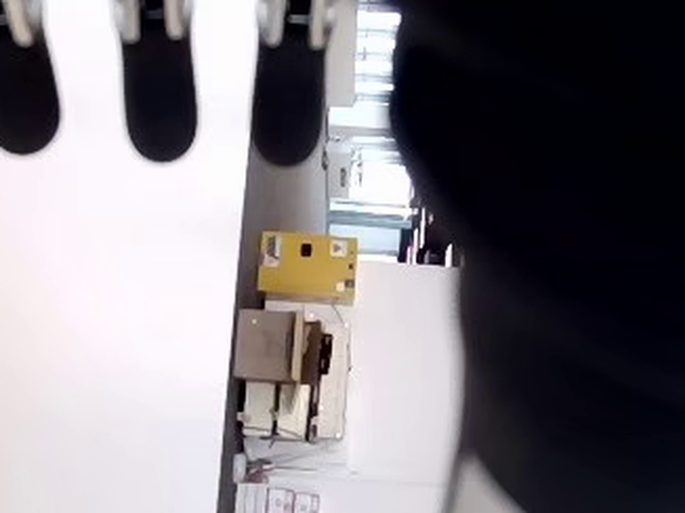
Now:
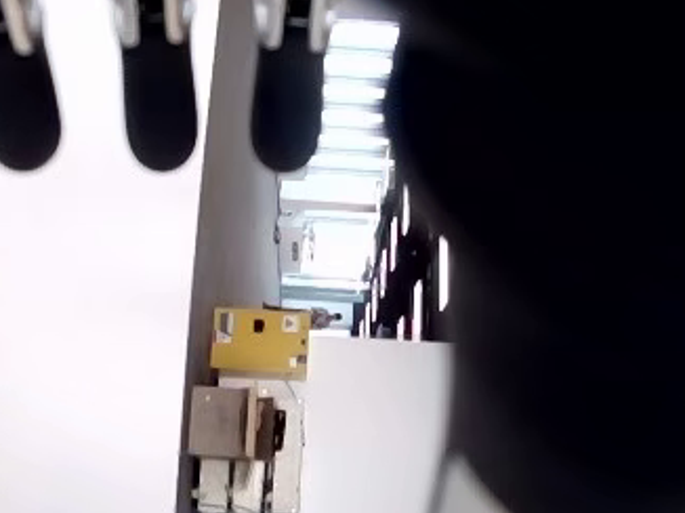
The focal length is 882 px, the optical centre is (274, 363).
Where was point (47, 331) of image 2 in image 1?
[87, 247]
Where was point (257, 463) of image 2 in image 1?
[303, 386]
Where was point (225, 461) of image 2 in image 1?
[271, 384]
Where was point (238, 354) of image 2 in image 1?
[285, 277]
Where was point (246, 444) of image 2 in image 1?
[293, 368]
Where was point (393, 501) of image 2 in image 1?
[439, 427]
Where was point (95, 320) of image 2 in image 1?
[142, 236]
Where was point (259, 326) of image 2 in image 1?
[307, 250]
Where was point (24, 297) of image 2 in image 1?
[61, 208]
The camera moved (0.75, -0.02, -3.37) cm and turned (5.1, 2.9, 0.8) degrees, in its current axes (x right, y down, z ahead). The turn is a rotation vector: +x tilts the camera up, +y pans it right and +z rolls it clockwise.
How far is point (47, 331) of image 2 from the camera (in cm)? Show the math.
Match in image 1: (87, 247)
Lens distortion: small
With the camera's turn undone = (87, 247) rotated by (-5.1, -2.9, -0.8) degrees = (40, 328)
Disparity in x = 40 - 47 = -7 px, too small to triangulate
Depth ≈ 29.0 cm
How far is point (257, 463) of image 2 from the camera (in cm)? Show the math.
Match in image 1: (303, 386)
Lens distortion: small
With the camera's turn undone = (303, 386) rotated by (-5.1, -2.9, -0.8) degrees = (259, 465)
Disparity in x = 259 - 257 = 2 px, too small to triangulate
Depth ≈ 355.5 cm
